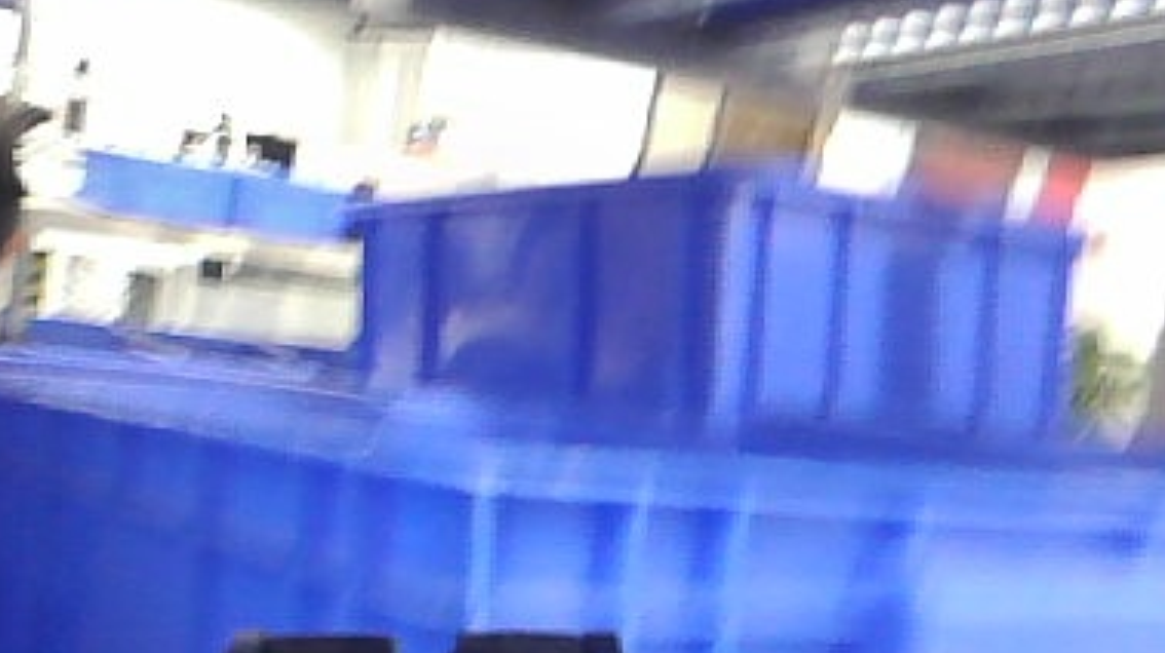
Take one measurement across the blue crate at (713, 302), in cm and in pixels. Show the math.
Real size ≈ 51.4 cm
Edges: (364, 298), (1063, 307)
Size in the image = √((1063 - 364)² + (307 - 298)²) = 699 px
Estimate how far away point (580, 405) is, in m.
0.927
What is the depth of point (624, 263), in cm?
97.3
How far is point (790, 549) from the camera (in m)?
0.334
